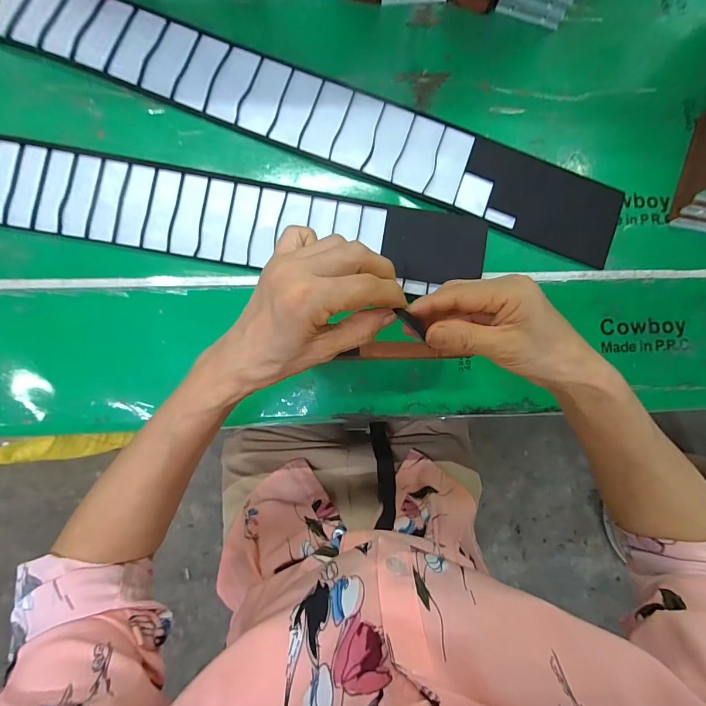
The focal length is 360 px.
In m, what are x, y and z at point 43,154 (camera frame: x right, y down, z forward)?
(-0.331, -0.213, 0.373)

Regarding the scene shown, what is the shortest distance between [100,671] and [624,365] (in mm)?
525

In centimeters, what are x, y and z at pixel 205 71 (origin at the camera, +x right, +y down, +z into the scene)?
(-16.6, -31.7, 39.5)

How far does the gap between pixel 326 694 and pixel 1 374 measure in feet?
1.39

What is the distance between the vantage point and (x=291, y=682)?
0.17 meters

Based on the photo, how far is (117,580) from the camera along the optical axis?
0.732ft

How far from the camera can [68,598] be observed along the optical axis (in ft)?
0.69

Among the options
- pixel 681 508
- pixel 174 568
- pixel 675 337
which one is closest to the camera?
pixel 681 508

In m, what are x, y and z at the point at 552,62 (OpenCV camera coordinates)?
(0.245, -0.357, 0.436)

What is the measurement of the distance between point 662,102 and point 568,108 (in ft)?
0.43

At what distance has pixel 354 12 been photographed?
0.43 m

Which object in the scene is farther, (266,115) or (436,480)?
(436,480)

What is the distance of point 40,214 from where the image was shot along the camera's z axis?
37.0 cm

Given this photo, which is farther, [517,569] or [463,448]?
[517,569]

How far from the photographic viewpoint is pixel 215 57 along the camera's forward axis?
0.40 m

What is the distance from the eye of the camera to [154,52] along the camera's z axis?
390mm

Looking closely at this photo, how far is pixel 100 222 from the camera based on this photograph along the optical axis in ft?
1.23

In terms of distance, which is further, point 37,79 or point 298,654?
point 37,79

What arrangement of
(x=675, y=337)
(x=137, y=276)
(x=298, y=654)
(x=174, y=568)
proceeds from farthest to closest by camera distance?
(x=174, y=568) > (x=675, y=337) > (x=137, y=276) > (x=298, y=654)

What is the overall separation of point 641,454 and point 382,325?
0.20m

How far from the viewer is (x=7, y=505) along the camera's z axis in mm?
995

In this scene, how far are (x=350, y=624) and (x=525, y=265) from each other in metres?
0.39

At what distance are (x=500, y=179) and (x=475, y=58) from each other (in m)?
0.15
